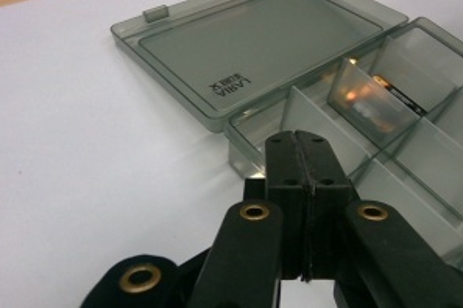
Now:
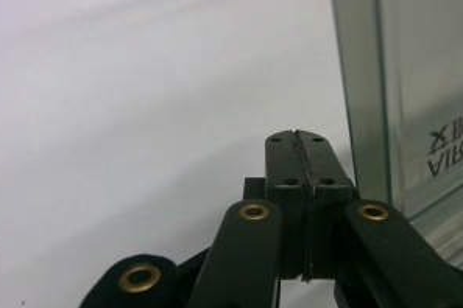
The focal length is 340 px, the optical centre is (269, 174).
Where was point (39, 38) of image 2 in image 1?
[19, 51]
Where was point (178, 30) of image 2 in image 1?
[105, 41]
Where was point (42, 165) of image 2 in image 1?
[25, 112]
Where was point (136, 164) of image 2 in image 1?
[82, 107]
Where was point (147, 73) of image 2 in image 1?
[87, 64]
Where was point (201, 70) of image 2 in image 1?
[120, 59]
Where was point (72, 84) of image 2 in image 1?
[41, 72]
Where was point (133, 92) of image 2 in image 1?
[78, 73]
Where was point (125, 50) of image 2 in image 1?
[72, 53]
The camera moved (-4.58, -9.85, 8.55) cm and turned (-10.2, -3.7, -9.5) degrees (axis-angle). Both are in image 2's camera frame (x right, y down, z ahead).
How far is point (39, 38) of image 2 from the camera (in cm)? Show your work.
In image 1: (19, 51)
Lens distortion: small
Without the rotation = (19, 51) rotated by (10.2, 3.7, 9.5) degrees = (59, -57)
Shift in y = -57 - 38 = -95 px
Pixels from centre = -57 - 174 = -231 px
Depth = (focal length * move down - pixels from centre * move ahead) / shift = (340 * (-9.85) - (-231) * 8.55) / (-95) = (-3349 - (-1975.05)) / (-95) = -1373.95 / (-95) = 14.5 cm
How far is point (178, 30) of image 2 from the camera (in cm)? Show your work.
In image 1: (105, 41)
Lens distortion: small
Without the rotation = (105, 41) rotated by (10.2, 3.7, 9.5) degrees = (147, -56)
Shift in y = -56 - 30 = -86 px
Pixels from centre = -56 - 174 = -230 px
Depth = (focal length * move down - pixels from centre * move ahead) / shift = (340 * (-9.85) - (-230) * 8.55) / (-86) = (-3349 - (-1966.5)) / (-86) = -1382.5 / (-86) = 16.1 cm
